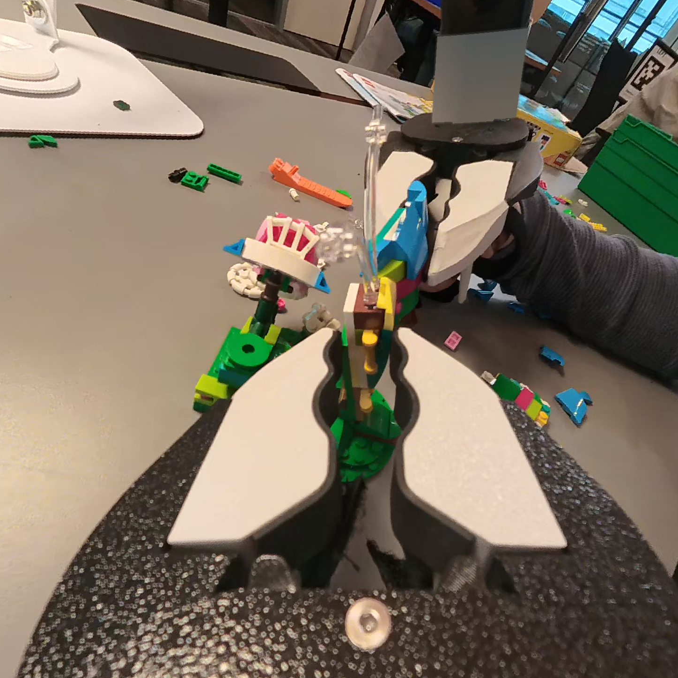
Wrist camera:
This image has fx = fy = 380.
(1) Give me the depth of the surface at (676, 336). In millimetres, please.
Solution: Depth: 294 millimetres.
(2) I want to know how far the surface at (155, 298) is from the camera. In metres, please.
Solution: 0.203 metres from the camera.
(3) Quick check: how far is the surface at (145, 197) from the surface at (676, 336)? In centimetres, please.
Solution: Somewhere around 41.4 centimetres.
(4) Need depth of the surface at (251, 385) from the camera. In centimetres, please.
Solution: 10.0 centimetres, roughly.
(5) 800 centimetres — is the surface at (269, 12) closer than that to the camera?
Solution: Yes
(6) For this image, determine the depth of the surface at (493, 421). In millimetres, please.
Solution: Looks like 85 millimetres.
